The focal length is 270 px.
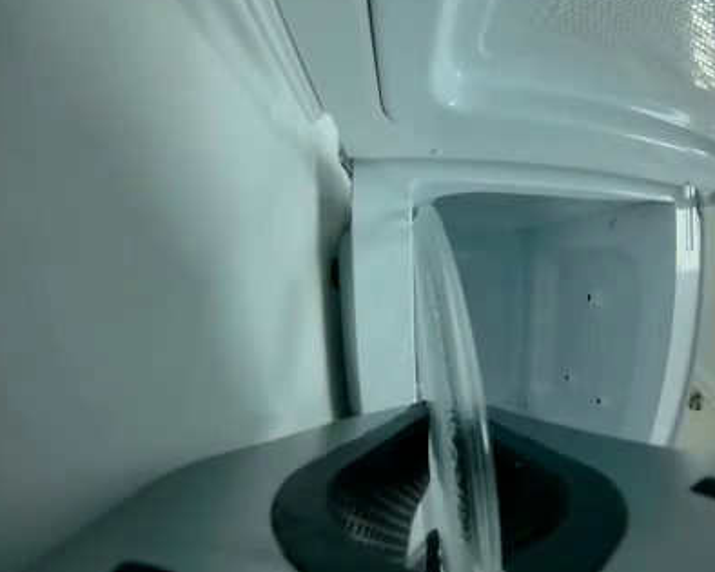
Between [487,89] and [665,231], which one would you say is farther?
[665,231]

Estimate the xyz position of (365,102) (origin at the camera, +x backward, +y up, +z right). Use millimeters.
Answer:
(-78, 58, 0)

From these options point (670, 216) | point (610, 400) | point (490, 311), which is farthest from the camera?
point (490, 311)

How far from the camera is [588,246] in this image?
200 millimetres

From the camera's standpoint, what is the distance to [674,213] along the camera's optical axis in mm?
92

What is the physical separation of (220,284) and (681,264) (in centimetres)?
23.8

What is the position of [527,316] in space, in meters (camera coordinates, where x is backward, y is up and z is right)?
(-0.338, -0.048, 0.238)

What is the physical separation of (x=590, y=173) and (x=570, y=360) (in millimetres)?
264

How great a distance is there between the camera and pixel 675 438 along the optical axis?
3.98 inches

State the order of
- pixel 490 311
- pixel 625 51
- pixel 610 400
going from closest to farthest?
pixel 625 51
pixel 610 400
pixel 490 311

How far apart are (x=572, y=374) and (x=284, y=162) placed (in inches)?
14.07

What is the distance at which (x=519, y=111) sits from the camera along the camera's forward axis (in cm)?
6.8

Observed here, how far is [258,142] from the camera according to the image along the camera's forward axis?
89 mm

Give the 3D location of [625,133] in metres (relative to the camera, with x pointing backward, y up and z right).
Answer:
(-0.061, 0.059, 0.097)

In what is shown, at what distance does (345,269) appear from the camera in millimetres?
141

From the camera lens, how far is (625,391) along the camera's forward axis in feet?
0.497

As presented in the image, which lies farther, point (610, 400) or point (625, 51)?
point (610, 400)

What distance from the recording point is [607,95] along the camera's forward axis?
55mm

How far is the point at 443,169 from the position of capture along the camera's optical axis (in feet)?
0.369

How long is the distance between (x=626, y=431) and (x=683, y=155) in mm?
214

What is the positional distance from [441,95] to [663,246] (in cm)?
17.9

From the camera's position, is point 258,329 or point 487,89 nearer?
point 487,89
